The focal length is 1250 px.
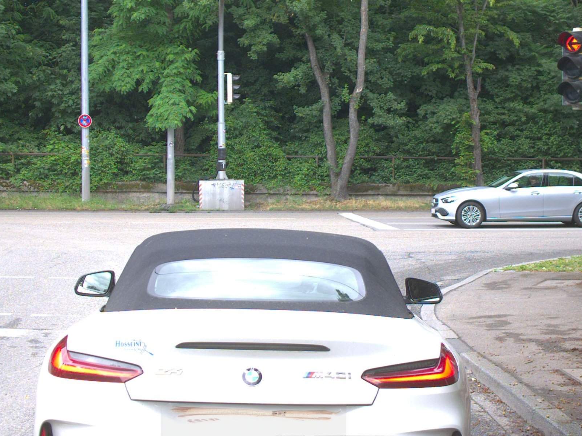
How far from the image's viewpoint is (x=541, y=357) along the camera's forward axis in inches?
422

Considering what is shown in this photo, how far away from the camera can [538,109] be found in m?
41.0

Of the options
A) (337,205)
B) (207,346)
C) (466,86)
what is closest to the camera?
(207,346)

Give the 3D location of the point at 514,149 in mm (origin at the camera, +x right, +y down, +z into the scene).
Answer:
(7376, -2238, 41248)

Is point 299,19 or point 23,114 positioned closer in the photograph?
point 299,19

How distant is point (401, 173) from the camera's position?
41350mm

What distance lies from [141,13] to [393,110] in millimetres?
8662

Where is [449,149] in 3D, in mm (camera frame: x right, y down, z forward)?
(5250, -2241, 41291)

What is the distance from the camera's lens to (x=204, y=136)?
42280 mm

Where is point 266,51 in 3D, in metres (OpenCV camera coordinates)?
(-0.80, -5.32, 40.09)

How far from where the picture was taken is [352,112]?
47212 mm

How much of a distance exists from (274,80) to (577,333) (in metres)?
31.6

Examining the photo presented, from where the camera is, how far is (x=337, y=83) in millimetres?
40298

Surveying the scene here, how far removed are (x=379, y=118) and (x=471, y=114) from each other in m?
4.10

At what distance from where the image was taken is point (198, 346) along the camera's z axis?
4.89 m

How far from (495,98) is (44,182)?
50.2 ft

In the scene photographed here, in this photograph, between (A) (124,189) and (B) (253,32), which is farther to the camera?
(B) (253,32)

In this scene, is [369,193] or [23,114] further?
[23,114]

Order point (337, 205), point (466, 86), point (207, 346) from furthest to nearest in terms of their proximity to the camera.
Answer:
point (466, 86) > point (337, 205) > point (207, 346)

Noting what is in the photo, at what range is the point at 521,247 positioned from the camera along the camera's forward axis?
2430cm

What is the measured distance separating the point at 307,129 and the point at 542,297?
2746 cm

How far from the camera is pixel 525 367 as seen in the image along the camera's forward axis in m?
10.2

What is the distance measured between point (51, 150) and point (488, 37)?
14946 mm
